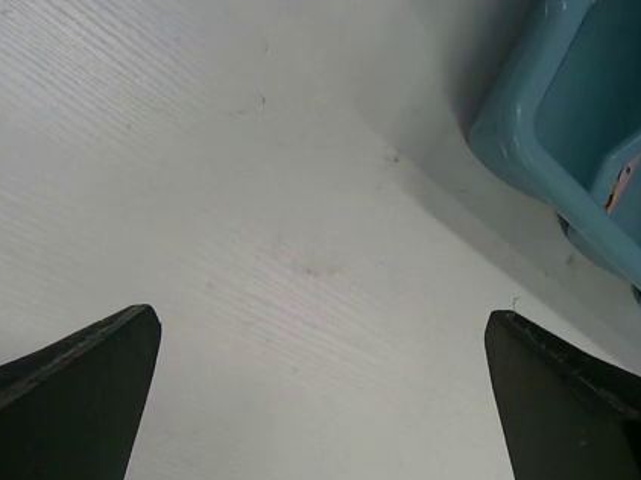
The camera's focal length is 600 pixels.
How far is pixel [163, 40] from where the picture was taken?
30.2 cm

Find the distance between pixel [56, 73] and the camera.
28.1 cm

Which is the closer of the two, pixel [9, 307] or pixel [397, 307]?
Pixel [9, 307]

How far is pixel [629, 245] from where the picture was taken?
35.8 cm

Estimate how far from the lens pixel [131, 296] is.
30.7 cm

